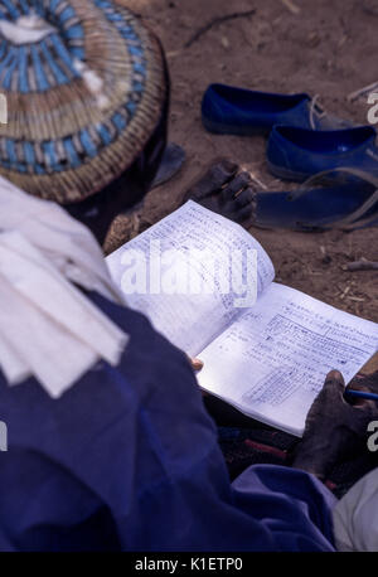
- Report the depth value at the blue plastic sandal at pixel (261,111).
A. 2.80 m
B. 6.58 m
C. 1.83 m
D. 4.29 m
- C
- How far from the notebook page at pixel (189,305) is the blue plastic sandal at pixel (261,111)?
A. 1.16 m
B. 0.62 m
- B
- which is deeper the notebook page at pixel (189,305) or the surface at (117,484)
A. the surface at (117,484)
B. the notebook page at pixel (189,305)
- B
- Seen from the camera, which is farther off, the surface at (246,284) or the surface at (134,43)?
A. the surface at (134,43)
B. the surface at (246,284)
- B
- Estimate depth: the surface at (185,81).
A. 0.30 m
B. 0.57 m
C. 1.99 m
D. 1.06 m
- C
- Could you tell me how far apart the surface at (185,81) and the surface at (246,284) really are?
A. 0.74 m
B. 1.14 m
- A
